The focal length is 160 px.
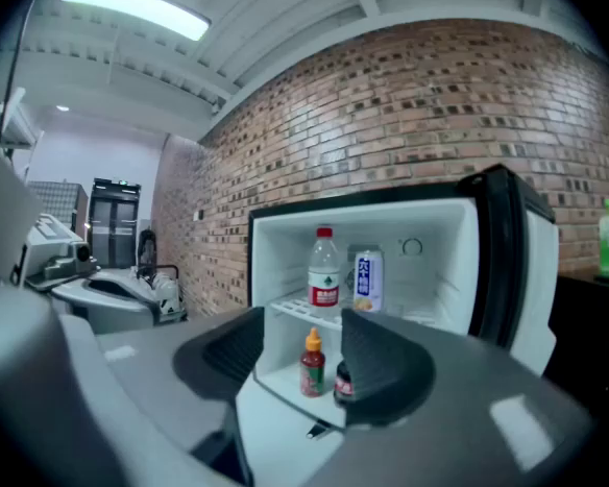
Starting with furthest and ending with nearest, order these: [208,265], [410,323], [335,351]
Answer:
[208,265]
[335,351]
[410,323]

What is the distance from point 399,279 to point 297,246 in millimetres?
284

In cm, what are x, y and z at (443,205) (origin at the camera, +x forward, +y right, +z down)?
(15.1, 16.8, -4.3)

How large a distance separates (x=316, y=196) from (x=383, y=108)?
0.494 metres

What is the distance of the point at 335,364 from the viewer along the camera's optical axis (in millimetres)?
409

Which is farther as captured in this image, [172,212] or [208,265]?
[172,212]

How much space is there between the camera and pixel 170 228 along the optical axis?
2.273 m

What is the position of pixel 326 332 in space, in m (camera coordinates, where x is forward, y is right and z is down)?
(0.461, 0.071, 0.279)

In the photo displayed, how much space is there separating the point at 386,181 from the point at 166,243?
11.880ft

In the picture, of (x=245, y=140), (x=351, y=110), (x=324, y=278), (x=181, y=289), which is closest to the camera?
(x=324, y=278)

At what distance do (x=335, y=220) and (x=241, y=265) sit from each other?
886 mm

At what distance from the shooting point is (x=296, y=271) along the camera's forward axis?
449 mm

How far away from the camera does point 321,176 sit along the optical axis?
67.2cm

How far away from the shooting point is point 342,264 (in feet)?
1.437

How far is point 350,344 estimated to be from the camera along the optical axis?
0.090 meters

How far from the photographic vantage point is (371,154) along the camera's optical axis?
1.793ft

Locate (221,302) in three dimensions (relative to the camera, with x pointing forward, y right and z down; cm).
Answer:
(117.7, -68.2, 50.0)

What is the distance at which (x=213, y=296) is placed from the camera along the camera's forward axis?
4.146ft

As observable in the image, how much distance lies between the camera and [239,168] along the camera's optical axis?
1.038m

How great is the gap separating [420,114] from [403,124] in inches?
3.59

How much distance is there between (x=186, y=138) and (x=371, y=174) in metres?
2.368

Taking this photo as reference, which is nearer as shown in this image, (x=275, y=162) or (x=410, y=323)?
(x=410, y=323)

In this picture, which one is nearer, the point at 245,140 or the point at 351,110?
the point at 351,110
